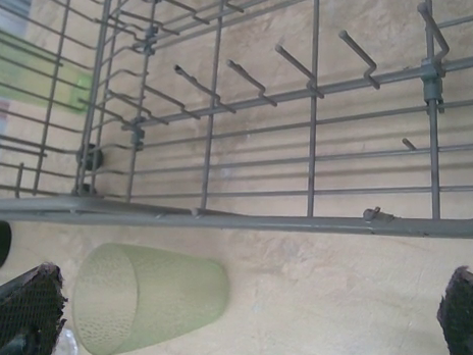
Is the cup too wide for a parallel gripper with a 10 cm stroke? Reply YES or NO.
NO
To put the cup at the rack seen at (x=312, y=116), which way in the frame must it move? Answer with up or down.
up
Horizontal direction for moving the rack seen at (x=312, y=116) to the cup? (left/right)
left
